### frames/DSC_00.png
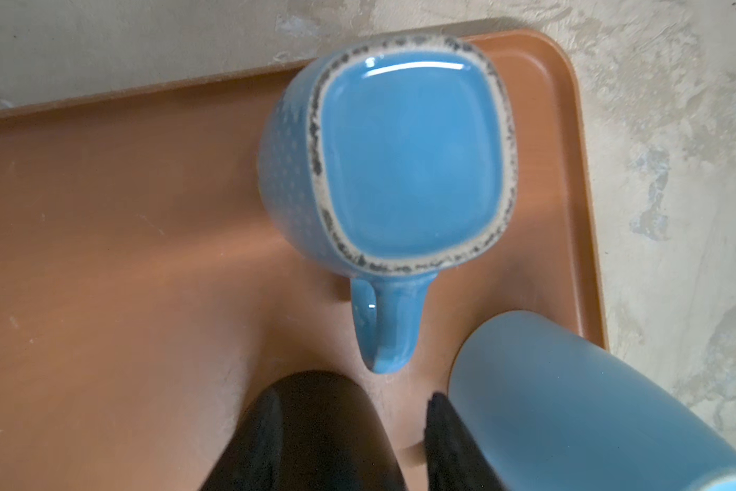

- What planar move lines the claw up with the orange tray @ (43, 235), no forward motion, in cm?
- Left: 13.9 cm; up: 0.9 cm
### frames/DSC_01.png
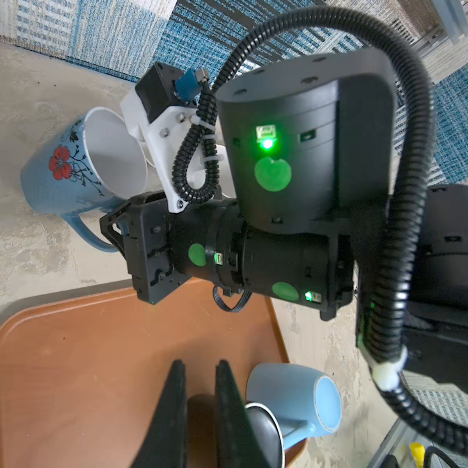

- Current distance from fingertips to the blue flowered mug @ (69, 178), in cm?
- 18.8 cm
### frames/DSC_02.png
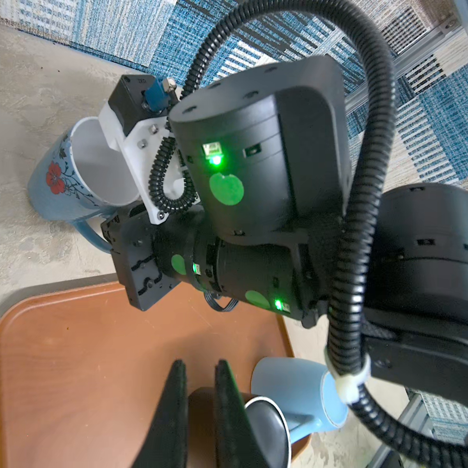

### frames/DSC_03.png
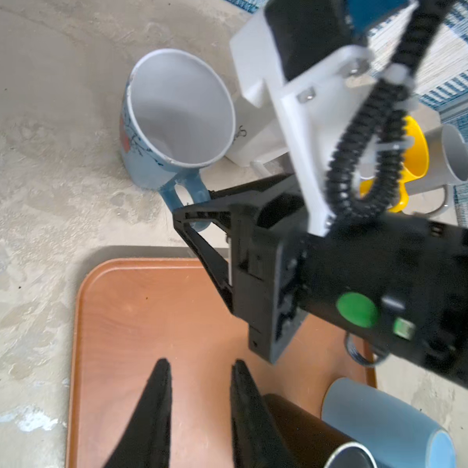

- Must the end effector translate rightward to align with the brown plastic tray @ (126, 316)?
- Nope
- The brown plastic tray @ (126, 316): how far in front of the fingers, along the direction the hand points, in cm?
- 11.9 cm
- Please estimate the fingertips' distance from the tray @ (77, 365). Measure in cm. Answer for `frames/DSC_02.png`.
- 23.2 cm
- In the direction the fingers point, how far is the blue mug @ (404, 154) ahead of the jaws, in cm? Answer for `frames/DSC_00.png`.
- 1.6 cm
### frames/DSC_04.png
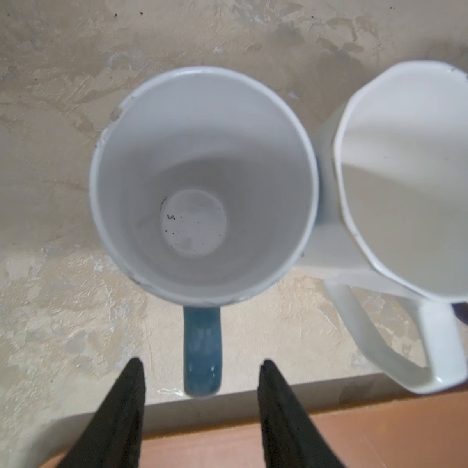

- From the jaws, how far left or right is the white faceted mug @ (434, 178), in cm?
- Right: 10.9 cm
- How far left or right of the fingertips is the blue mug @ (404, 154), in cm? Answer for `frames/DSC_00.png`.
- Right: 1.0 cm
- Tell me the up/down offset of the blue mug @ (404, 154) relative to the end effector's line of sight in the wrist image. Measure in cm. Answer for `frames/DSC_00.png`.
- Up: 6.3 cm
